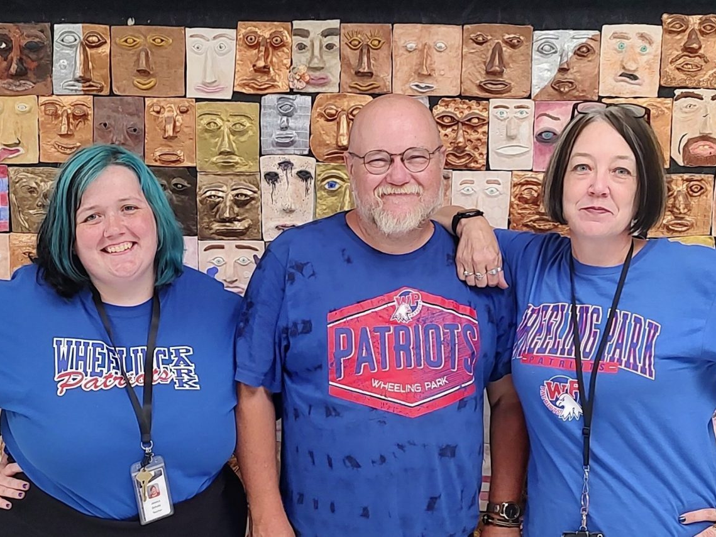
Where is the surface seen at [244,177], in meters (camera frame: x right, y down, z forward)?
(-0.33, -0.27, 1.86)

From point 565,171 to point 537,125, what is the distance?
2.02ft

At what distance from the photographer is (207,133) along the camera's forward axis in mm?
1845

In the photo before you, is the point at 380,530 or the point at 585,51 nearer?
the point at 380,530

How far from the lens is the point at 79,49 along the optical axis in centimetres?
183

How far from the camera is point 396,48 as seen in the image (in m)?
1.81

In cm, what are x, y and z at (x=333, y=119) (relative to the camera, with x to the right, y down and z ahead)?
(-7, -43, 183)

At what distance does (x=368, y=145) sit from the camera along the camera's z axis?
1350 millimetres

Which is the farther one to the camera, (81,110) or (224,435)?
(81,110)

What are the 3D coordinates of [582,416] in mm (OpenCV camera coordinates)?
(434, 287, 1220)

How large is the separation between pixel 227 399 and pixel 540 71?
4.10 feet

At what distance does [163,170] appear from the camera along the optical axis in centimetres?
186

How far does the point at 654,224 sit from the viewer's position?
1.24 metres

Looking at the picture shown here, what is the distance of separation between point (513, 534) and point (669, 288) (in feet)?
2.23

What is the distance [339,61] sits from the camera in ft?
5.95

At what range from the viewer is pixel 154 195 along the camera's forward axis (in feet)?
4.47

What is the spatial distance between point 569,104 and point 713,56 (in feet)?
1.40

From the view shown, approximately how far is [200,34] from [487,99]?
2.77ft

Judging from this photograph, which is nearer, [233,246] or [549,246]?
[549,246]

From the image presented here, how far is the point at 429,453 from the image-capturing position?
132 centimetres

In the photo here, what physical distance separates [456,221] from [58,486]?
1.03 meters
